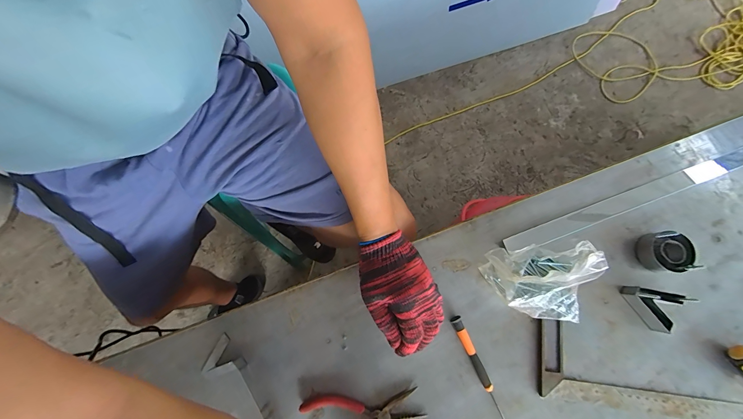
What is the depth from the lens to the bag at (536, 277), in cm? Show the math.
Edges: (479, 272), (607, 262)
Physical span across the view ≈ 16.2 cm
Span in the image = √((607 - 479)² + (272 - 262)²) = 128 px
Focal length ≈ 310 px
Depth = focal length × physical span / span in the image = 310 × 16.2 / 128 = 39.2 cm
